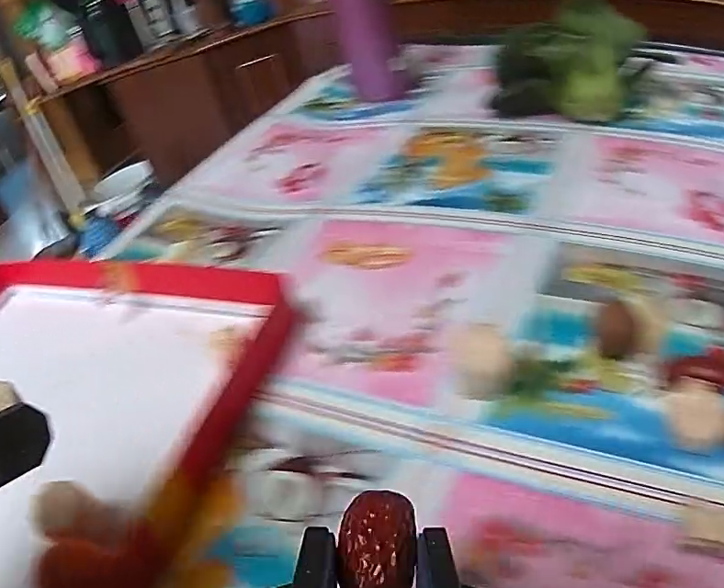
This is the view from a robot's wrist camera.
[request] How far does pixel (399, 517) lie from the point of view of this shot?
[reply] 0.116m
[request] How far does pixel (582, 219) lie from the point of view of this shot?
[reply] 0.305m
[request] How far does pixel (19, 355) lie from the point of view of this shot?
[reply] 0.317m
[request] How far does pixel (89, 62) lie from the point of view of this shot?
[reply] 1.579m
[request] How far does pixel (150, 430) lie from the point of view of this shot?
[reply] 0.245m
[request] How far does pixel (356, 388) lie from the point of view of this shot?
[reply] 0.243m
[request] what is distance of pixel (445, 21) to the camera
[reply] 1.234m
